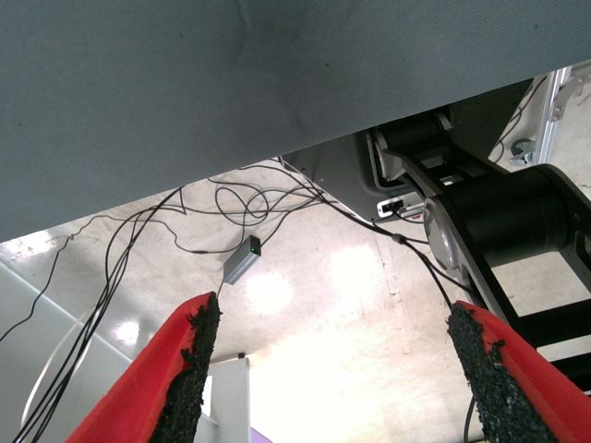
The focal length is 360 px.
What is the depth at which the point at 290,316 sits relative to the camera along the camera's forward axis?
1833 millimetres

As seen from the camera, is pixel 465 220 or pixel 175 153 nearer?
pixel 175 153

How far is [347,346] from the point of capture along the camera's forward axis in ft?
6.880

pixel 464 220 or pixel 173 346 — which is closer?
pixel 173 346

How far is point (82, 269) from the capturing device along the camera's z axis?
1.421m

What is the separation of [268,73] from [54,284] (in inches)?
64.77

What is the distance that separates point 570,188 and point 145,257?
1.409 meters

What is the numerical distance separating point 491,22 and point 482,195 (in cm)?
35.4

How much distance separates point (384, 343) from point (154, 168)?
213.8 cm

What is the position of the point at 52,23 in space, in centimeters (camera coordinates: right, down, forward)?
(-10.8, -8.8, 15.4)

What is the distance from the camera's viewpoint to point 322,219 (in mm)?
1421

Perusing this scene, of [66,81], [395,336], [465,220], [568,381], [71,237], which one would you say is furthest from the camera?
[395,336]

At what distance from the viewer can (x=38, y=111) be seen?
177 millimetres

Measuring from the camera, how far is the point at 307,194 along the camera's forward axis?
1341 mm

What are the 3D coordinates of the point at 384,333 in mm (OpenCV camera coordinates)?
(471, 619, 2045)

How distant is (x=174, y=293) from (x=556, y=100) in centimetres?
160.3

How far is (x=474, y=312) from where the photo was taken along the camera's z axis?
0.284 ft

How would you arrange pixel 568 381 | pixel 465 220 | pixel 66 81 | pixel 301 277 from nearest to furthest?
1. pixel 568 381
2. pixel 66 81
3. pixel 465 220
4. pixel 301 277

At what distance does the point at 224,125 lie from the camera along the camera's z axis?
195 mm

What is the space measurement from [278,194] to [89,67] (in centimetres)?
116.2

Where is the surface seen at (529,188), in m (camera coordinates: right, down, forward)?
(0.306, -0.049, 0.478)

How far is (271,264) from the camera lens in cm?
156.1

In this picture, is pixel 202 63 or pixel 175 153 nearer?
pixel 202 63
